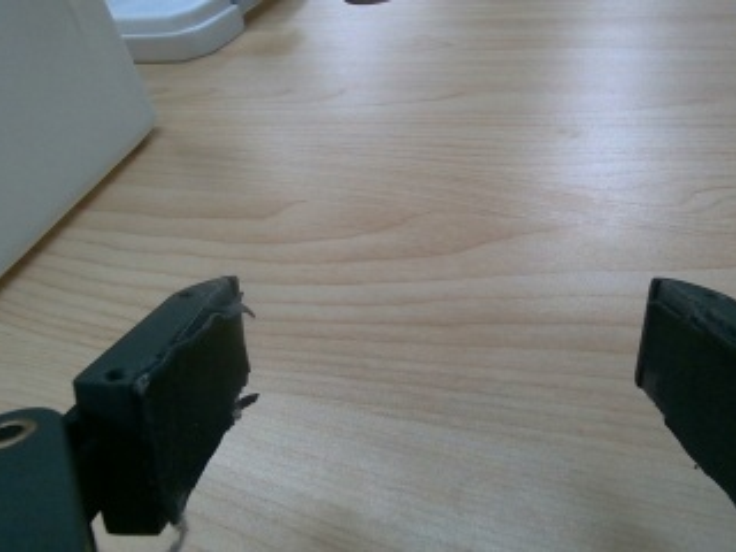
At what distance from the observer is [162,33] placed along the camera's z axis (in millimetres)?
338

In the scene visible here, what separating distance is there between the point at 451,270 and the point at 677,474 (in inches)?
3.48

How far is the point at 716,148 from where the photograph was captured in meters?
0.195

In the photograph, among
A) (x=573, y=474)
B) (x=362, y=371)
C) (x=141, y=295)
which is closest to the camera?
(x=573, y=474)

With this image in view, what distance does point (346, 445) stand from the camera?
0.436 feet

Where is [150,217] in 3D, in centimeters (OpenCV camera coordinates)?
(-9.4, -2.6, 22.4)

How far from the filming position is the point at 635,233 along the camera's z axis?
0.554ft

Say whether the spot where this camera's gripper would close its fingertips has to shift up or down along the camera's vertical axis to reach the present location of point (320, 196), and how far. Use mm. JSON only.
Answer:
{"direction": "up", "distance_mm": 40}

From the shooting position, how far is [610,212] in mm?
178

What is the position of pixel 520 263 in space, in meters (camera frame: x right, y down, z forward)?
(0.052, -0.004, 0.168)

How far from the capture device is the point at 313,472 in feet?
0.424

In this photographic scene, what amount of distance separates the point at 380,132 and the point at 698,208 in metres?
0.142

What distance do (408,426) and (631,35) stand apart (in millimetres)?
271

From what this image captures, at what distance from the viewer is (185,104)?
0.993 ft

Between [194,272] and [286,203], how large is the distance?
4.8 cm

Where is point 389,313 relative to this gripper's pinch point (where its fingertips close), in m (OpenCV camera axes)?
(-0.009, 0.006, 0.052)

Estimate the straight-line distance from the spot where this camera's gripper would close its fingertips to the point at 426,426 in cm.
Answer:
4.0

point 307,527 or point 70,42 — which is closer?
point 307,527

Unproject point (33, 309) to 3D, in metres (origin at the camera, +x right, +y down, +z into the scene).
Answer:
(-0.123, 0.012, 0.191)

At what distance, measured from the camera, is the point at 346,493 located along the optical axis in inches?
4.88

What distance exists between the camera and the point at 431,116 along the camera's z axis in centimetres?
24.9

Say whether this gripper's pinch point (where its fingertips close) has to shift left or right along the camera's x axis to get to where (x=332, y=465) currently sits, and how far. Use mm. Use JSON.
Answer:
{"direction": "left", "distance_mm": 25}

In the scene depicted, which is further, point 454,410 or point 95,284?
point 95,284

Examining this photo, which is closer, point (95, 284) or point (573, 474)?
point (573, 474)

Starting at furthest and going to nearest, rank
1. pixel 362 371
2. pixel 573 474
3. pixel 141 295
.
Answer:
pixel 141 295
pixel 362 371
pixel 573 474

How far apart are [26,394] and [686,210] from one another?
0.756 feet

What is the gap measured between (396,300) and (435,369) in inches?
1.21
